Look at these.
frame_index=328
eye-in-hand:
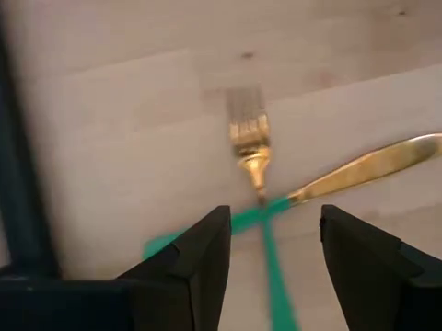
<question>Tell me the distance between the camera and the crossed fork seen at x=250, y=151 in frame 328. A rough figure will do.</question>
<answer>20 centimetres</answer>
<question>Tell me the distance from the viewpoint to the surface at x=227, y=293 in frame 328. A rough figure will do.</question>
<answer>20 centimetres</answer>
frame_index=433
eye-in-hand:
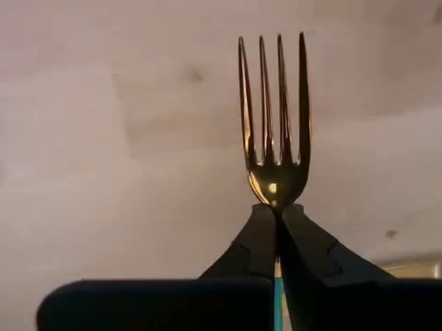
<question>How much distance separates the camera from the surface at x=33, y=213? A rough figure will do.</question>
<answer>14 centimetres</answer>
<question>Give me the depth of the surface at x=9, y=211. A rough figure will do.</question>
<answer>14 centimetres</answer>
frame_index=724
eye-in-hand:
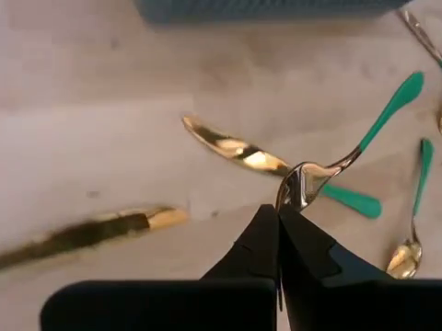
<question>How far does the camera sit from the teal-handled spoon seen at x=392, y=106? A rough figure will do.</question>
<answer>35 centimetres</answer>
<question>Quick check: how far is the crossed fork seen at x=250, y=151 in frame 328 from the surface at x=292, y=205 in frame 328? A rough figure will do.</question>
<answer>5 centimetres</answer>
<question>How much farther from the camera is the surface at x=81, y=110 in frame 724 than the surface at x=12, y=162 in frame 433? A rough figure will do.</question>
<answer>6 centimetres</answer>
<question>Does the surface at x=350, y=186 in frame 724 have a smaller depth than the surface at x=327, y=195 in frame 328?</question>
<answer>no</answer>
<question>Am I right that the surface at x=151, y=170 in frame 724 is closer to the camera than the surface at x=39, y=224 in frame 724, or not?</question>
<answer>no</answer>
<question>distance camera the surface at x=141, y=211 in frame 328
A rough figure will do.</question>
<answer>20 centimetres</answer>
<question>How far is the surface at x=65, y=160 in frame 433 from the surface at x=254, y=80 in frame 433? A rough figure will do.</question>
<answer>9 centimetres</answer>
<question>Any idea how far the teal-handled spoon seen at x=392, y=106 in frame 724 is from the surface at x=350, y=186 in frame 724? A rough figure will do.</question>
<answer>13 centimetres</answer>
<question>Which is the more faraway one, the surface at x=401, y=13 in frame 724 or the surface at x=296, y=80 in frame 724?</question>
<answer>the surface at x=401, y=13 in frame 724</answer>
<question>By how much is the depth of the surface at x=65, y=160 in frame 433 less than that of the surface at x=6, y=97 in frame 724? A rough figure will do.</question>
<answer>4 centimetres</answer>
